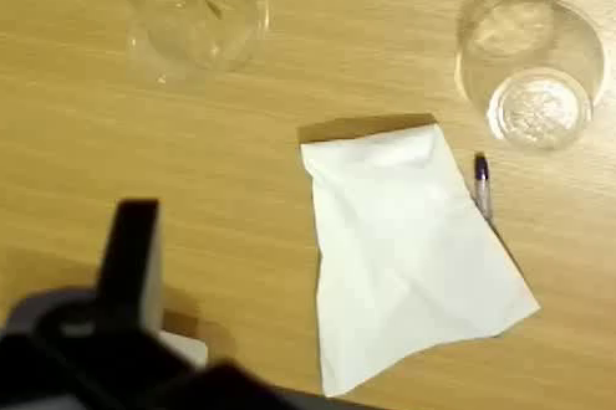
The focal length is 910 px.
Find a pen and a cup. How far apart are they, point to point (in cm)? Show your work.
Pen: pixel (482, 168), depth ~ 62.2 cm
Cup: pixel (532, 59), depth ~ 58.2 cm
Difference in the image plane ~ 7.4 cm
Depth difference = 62.2 - 58.2 = 4.0 cm
Straight-line distance = sqrt(difference in the image plane**2 + depth difference**2) = sqrt(7.4**2 + 4.0**2) = 8.4 cm
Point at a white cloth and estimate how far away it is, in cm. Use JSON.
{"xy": [421, 282], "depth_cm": 66.7}
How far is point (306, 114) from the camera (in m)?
0.644
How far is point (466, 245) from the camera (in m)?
0.646
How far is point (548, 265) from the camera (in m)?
0.644
